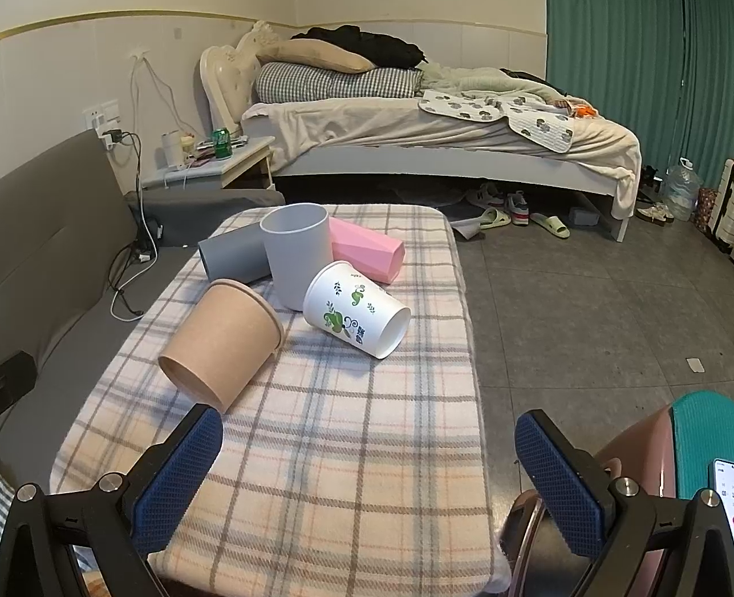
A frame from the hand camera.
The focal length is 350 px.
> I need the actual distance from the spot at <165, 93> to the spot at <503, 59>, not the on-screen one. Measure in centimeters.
approximately 254.5 centimeters
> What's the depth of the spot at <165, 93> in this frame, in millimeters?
approximately 1110 millimeters
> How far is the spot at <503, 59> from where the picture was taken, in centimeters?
approximately 226.0 centimeters
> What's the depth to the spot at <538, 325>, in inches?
approximately 42.3 inches
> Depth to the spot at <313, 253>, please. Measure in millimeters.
approximately 344 millimeters
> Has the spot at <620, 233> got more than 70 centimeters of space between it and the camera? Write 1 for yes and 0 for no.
1
